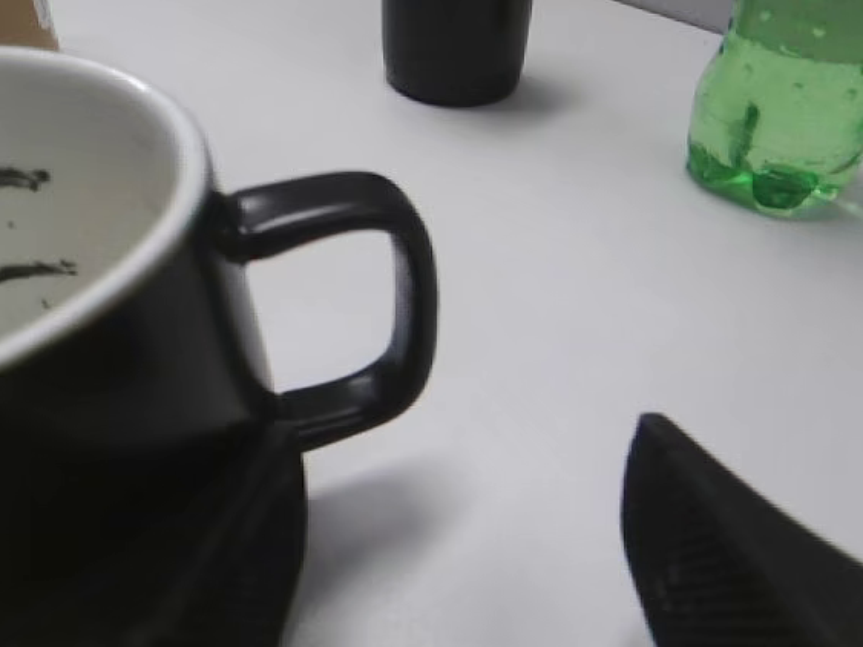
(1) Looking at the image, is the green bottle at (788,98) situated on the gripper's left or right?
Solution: right
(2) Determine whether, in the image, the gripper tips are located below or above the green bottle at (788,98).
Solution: below
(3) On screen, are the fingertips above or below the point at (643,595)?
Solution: above
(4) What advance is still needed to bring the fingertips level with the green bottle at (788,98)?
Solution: 14.1 cm
